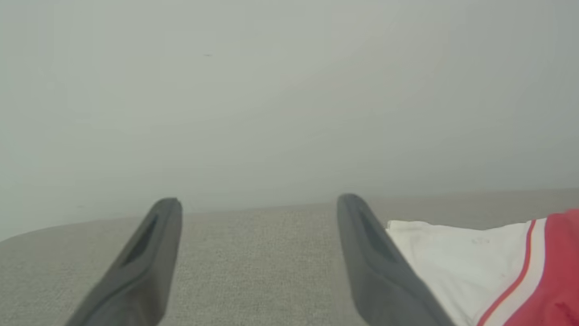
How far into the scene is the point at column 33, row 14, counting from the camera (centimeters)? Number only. 54.8
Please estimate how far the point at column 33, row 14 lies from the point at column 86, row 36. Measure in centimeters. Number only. 7.9
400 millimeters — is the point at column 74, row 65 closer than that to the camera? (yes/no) No
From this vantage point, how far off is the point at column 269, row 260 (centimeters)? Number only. 35.8
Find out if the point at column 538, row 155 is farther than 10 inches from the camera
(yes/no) Yes
